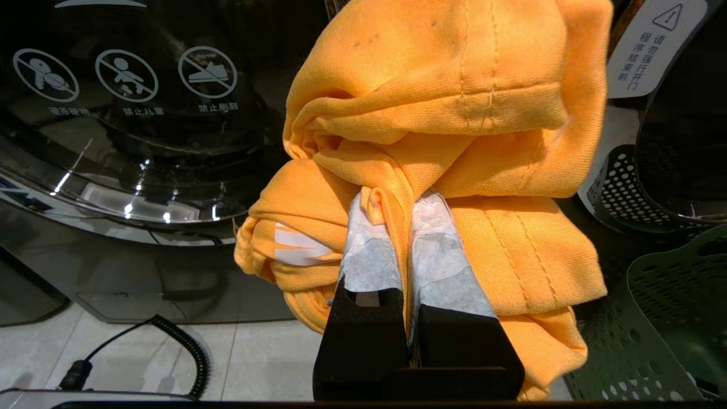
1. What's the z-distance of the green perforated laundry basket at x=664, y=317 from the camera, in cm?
66.8 centimetres
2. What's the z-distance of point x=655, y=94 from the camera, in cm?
34.8 centimetres
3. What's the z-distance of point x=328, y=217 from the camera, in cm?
14.5 centimetres
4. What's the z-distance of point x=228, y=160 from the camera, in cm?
43.3 centimetres
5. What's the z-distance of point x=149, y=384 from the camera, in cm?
67.4 centimetres
